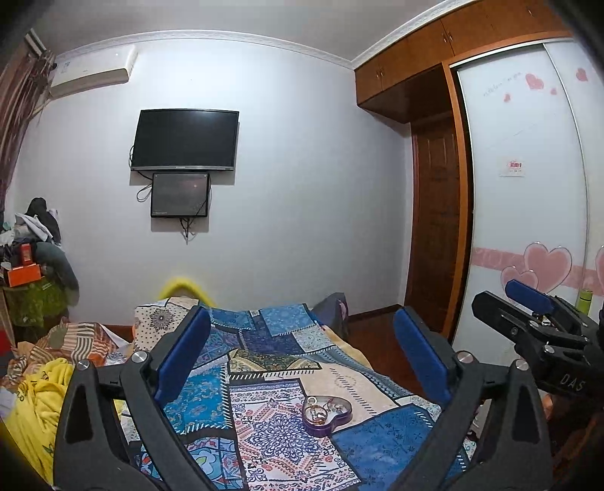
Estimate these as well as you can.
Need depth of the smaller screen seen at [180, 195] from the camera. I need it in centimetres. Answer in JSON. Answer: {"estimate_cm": 131}
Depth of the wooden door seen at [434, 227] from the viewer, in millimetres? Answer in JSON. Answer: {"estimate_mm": 1883}
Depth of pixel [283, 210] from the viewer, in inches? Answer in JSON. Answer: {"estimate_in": 66}
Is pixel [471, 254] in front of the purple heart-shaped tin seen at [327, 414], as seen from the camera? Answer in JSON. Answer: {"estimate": false}
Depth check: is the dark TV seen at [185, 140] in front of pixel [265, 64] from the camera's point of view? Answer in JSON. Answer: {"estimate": true}
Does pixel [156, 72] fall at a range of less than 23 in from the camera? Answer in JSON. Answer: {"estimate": false}
